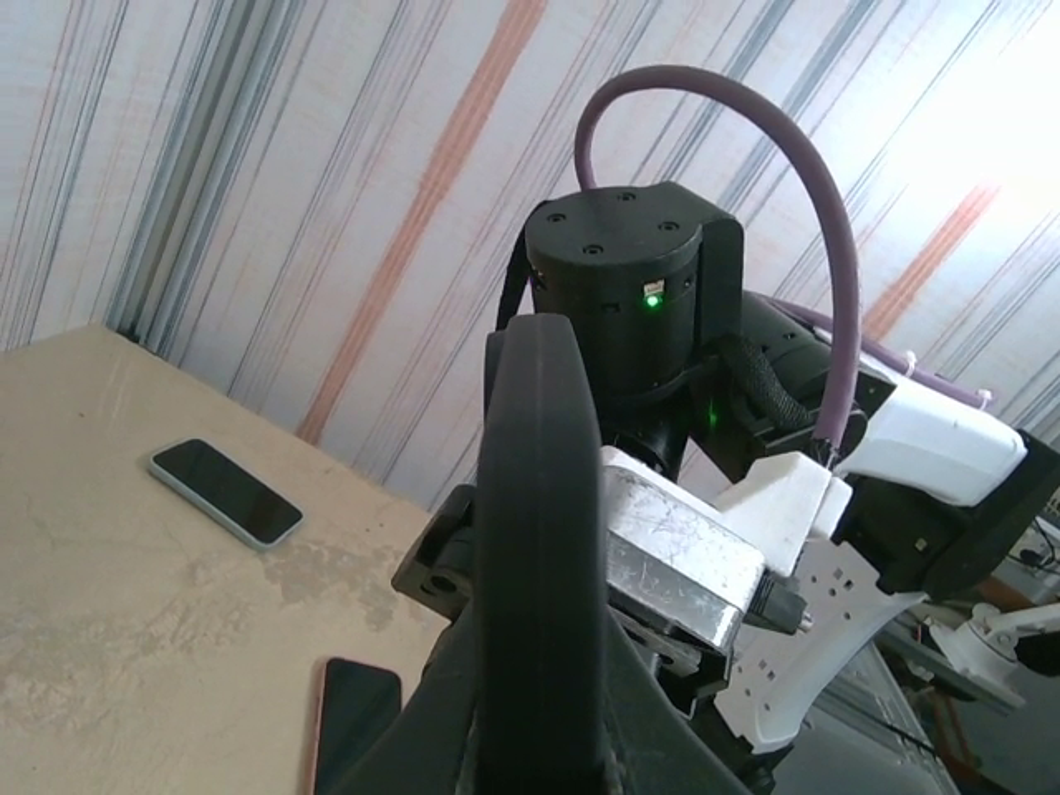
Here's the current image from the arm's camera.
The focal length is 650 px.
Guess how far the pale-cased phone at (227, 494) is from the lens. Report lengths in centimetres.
Around 64.0cm.
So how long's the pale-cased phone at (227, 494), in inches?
6.0in, roughly.
